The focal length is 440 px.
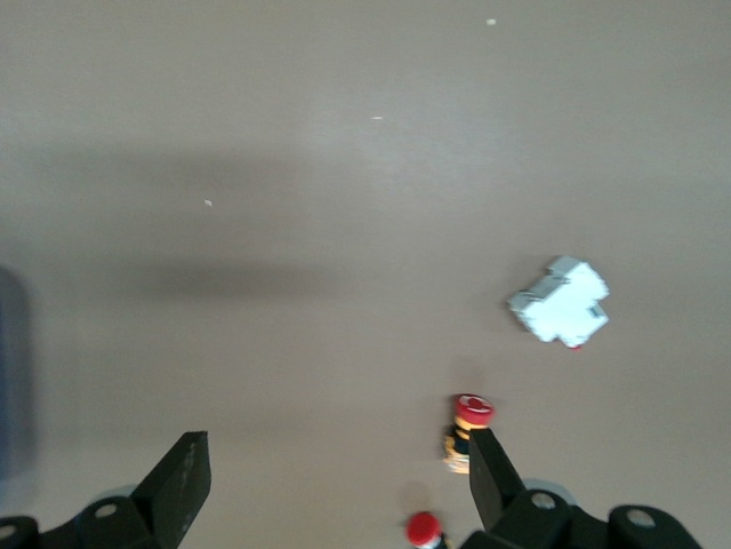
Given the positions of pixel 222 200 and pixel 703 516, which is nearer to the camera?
pixel 222 200

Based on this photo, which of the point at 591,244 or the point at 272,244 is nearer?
the point at 272,244

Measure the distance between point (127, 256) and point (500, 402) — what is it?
399 mm

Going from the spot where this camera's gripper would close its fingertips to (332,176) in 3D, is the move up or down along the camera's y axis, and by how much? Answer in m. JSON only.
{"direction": "up", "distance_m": 0.149}

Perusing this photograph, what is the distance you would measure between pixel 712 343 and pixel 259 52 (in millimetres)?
554

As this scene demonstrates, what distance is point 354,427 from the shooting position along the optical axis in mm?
464

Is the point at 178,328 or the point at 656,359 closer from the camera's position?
the point at 178,328

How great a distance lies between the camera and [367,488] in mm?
486

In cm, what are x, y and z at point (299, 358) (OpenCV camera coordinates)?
(-6.8, 8.1, 43.7)

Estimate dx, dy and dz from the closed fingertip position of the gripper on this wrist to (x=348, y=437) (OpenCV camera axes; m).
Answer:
(-0.010, 0.110, 0.303)

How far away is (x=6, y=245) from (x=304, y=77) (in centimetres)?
29.6

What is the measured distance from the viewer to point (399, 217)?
0.414m

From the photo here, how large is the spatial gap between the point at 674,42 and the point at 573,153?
0.130m

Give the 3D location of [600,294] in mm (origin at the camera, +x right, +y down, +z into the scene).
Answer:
(222, 17, 421)

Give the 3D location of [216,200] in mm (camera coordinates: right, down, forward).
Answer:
(-135, -67, 391)

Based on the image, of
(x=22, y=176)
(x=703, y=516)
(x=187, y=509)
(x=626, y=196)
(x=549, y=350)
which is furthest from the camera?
(x=703, y=516)

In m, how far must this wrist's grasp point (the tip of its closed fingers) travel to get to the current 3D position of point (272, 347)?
0.280

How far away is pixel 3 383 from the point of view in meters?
0.411

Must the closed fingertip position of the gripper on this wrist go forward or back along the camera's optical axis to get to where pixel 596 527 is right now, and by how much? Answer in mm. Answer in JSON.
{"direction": "back", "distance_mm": 63}

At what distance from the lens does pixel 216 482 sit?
46.3 centimetres

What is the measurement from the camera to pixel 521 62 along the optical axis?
390mm

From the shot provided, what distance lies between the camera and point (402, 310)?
0.437 m

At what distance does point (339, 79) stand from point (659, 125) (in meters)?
0.307

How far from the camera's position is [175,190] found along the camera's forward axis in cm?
38.5

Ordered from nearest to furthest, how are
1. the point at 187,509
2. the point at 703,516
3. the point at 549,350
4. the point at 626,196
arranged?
the point at 187,509 < the point at 626,196 < the point at 549,350 < the point at 703,516

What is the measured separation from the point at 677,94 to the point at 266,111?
38.2 cm

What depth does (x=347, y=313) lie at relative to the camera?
432mm
